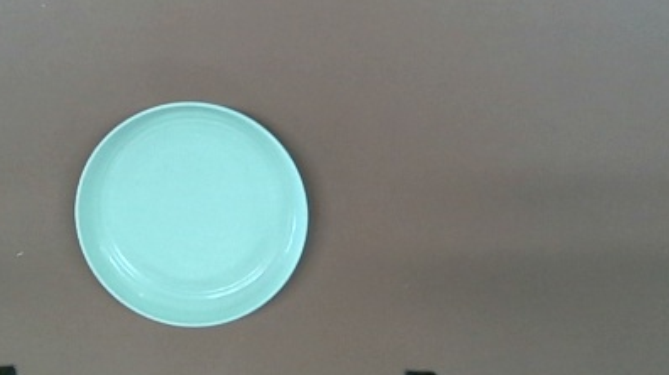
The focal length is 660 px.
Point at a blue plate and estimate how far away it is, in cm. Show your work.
Location: (190, 200)
Edge pixels: (75, 215), (306, 215)
Size in the image = 306 − 75 = 231 px
Physical size ≈ 19.9 cm
Distance from the camera = focal length × physical size / size in the image = 660 × 19.9 / 231 = 56.9 cm
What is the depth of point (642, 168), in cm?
56.2
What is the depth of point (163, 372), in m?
0.611
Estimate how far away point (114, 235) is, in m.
0.580
